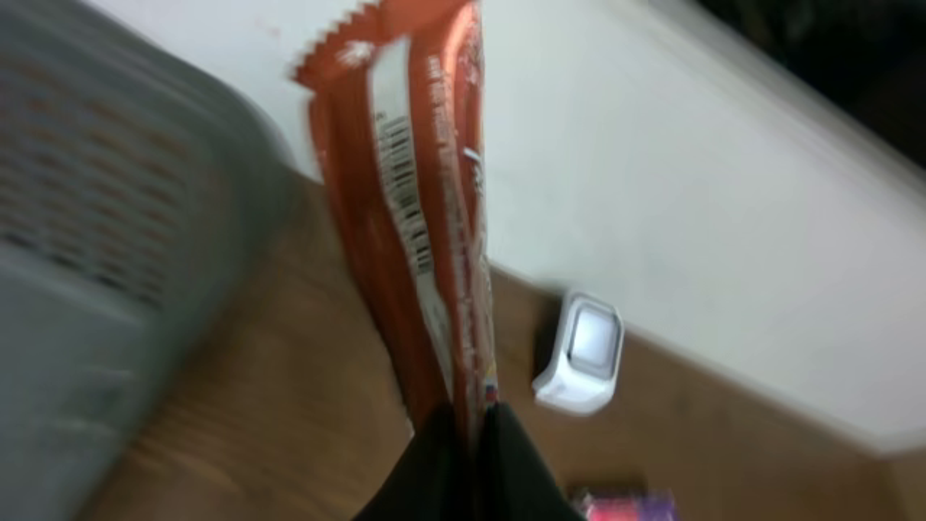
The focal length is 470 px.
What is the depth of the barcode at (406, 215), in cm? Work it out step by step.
Actual size ≈ 3.4 cm
Endpoints: (390, 120), (416, 274)
Size in the image = √((416 − 390)² + (274 − 120)²) = 156 px
Depth = focal length × actual size ÷ size in the image = 470 × 3.4 ÷ 156 = 10.2 cm
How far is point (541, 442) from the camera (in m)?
0.568
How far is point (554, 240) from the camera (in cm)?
58.0
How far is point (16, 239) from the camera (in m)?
0.374
